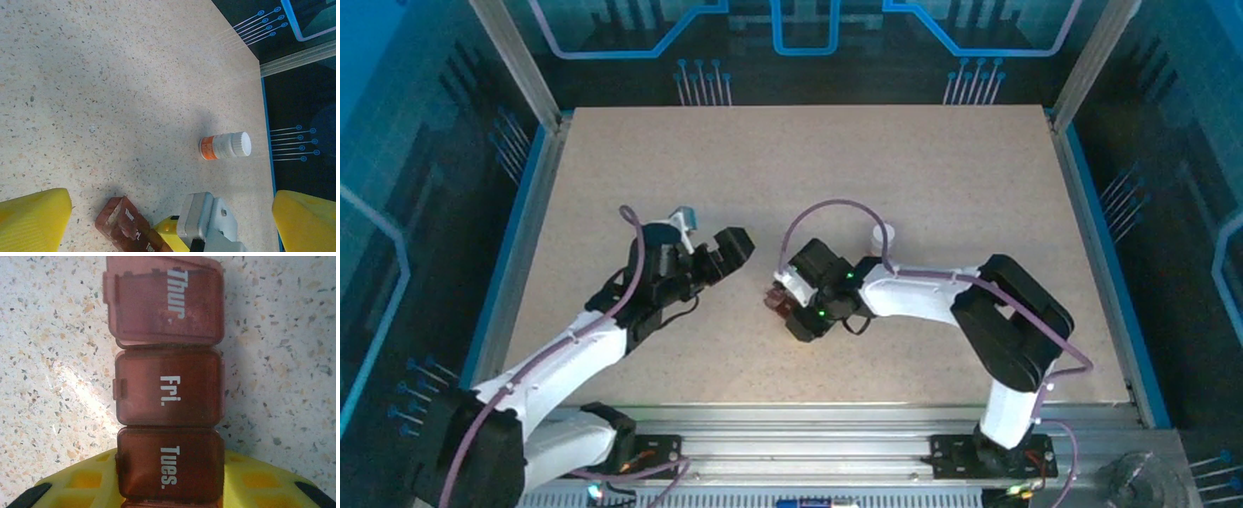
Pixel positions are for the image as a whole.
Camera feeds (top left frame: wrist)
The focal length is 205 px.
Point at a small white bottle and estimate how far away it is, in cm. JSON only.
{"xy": [225, 145], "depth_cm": 34.4}
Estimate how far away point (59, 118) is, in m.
0.203
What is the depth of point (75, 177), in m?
0.205
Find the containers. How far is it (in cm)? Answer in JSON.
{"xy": [121, 222], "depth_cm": 20.9}
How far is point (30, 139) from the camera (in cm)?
18.1
